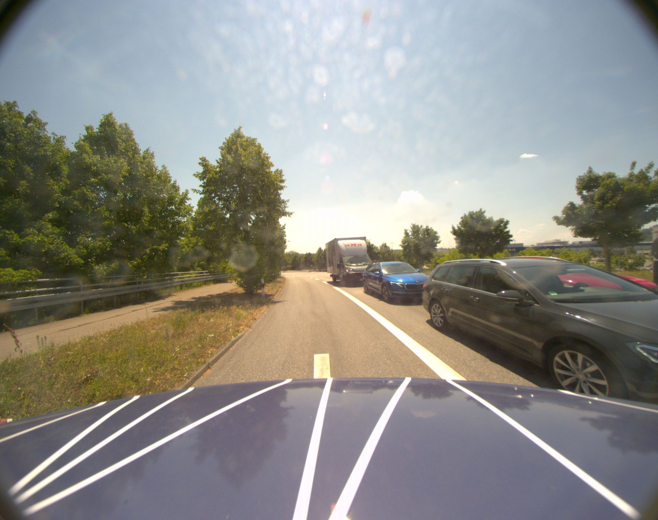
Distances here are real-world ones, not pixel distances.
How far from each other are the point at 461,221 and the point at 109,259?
36695 millimetres

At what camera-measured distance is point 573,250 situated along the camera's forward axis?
36.2 metres

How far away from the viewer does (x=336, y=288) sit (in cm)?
1483

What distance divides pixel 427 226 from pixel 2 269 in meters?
44.1

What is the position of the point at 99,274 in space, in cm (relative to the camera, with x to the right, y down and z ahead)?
(-805, 40, 805)

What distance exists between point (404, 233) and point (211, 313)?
134 ft

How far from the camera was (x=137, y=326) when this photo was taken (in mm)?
6339

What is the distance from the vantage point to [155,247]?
1097 centimetres

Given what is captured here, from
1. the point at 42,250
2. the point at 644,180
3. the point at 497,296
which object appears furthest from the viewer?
the point at 644,180

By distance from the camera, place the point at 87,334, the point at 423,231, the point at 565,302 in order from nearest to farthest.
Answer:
the point at 565,302, the point at 87,334, the point at 423,231

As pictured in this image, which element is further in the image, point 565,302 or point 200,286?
point 200,286

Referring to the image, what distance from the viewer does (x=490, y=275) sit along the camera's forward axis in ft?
11.9

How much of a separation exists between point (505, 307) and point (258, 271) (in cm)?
1055

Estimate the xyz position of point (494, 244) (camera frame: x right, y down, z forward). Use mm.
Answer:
(22214, -2405, 31252)

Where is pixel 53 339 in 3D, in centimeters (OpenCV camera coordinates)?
(-634, 176, 530)

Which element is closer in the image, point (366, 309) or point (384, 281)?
point (366, 309)

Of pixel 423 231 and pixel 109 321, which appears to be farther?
pixel 423 231

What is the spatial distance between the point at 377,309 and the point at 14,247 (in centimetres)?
1043

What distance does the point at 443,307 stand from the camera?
4520mm

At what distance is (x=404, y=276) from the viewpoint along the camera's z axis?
8.92m

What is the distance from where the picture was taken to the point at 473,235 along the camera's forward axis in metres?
32.1

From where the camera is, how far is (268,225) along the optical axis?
11.8 m

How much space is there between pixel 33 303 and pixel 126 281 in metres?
3.89
